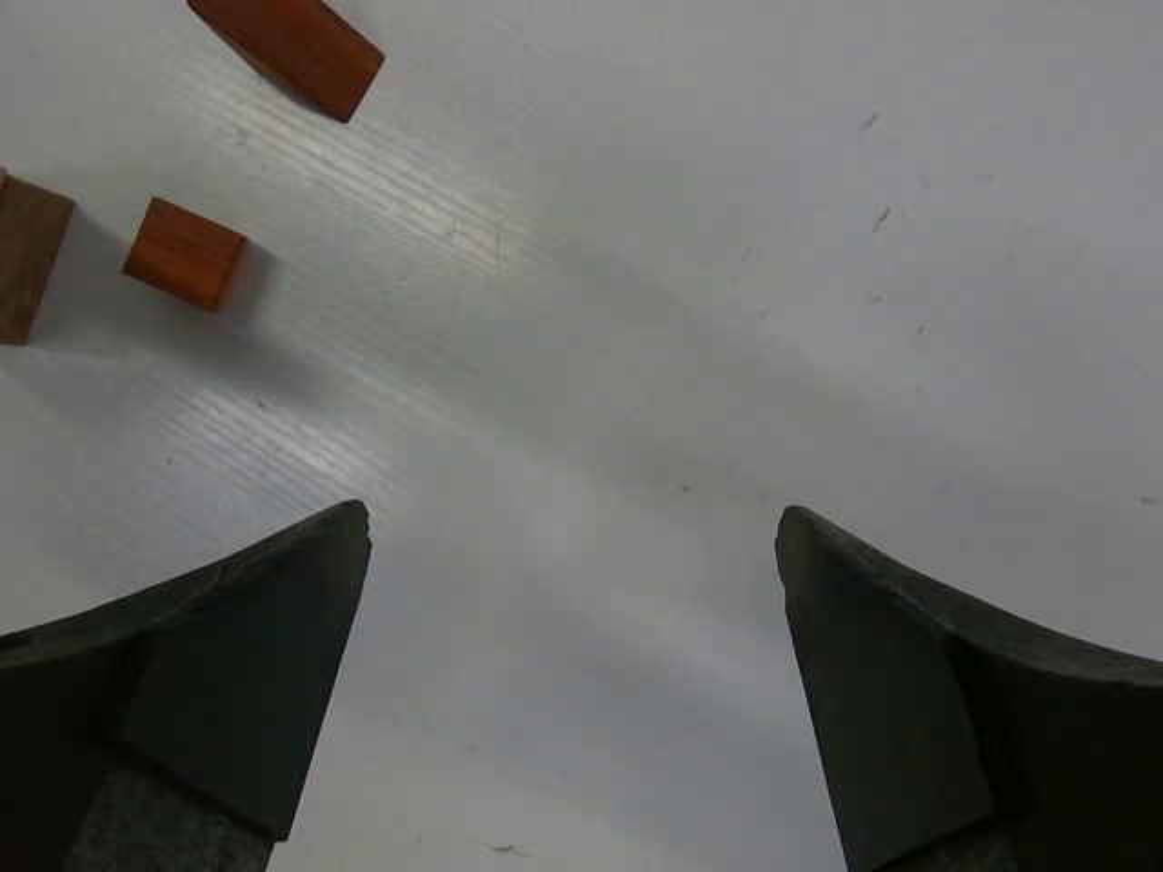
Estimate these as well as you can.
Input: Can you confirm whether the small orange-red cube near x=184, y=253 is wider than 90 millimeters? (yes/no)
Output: No
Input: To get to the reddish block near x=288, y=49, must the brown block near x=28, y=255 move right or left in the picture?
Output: right
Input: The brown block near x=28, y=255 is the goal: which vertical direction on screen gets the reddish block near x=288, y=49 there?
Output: down
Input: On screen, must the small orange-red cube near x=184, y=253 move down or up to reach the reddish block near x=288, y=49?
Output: up
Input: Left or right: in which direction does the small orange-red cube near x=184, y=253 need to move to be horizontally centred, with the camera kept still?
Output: right
